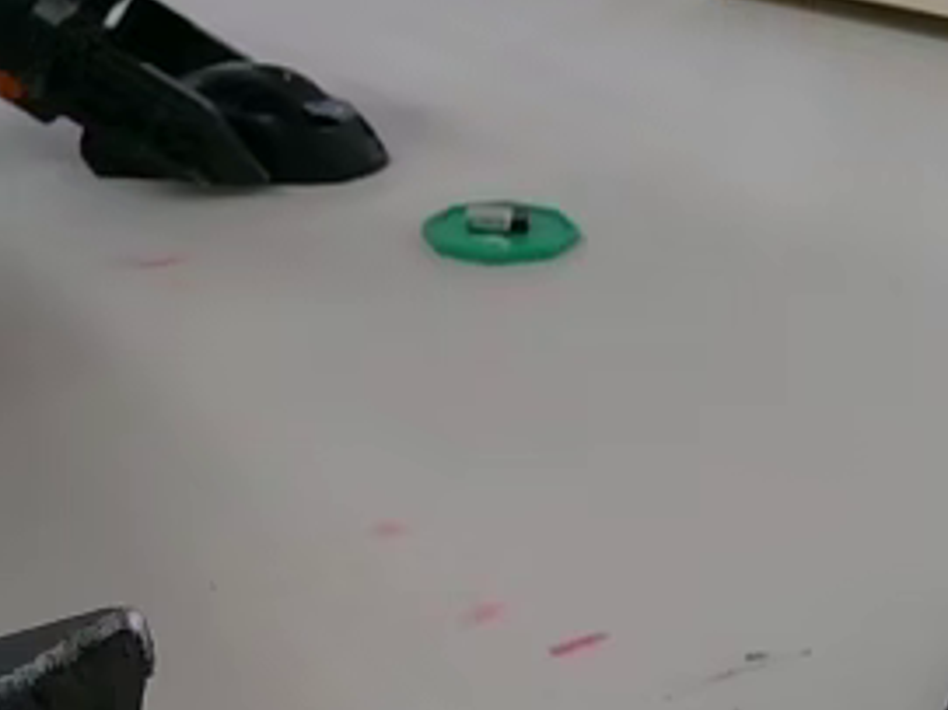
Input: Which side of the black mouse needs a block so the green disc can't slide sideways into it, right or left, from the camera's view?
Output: right
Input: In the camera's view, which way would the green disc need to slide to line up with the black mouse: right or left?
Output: left
